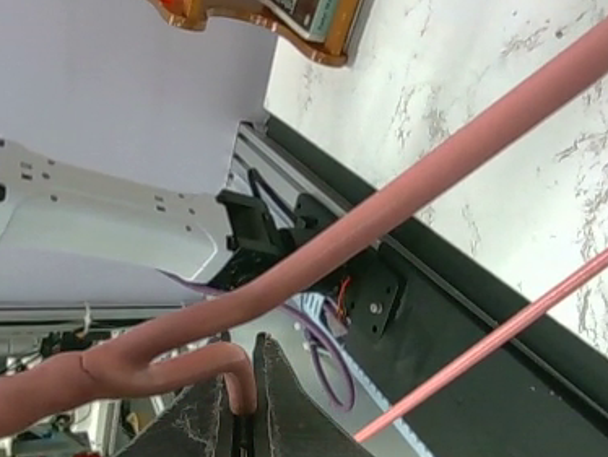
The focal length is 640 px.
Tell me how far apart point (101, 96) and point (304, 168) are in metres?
0.271

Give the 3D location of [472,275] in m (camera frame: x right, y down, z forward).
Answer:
(0.127, 0.036, 0.491)

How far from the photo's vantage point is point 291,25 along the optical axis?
0.657 meters

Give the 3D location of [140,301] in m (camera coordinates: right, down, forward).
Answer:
(-0.241, 0.107, 0.914)

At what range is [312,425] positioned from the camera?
0.091m

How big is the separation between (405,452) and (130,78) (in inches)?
21.13

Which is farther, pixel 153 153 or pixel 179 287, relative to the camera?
pixel 179 287

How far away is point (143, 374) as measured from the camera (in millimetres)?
112

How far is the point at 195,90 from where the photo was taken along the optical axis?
0.821 metres

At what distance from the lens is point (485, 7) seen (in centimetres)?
48.6

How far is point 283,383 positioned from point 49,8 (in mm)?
714

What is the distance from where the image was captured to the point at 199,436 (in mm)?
85

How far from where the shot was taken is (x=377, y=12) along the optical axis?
60.3 centimetres

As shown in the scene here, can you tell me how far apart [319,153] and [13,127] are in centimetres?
36.8

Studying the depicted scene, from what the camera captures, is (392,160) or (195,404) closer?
(195,404)

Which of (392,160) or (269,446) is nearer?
(269,446)

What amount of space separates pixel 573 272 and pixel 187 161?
1.871 feet

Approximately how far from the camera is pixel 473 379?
471 millimetres

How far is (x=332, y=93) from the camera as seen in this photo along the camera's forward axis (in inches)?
26.38

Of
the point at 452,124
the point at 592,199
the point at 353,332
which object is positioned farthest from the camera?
the point at 353,332

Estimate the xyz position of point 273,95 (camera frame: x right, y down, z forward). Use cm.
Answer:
(-3.8, -16.3, 78.9)

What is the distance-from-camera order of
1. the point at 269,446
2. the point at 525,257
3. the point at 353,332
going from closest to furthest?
the point at 269,446
the point at 525,257
the point at 353,332

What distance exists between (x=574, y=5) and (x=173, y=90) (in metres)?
0.517
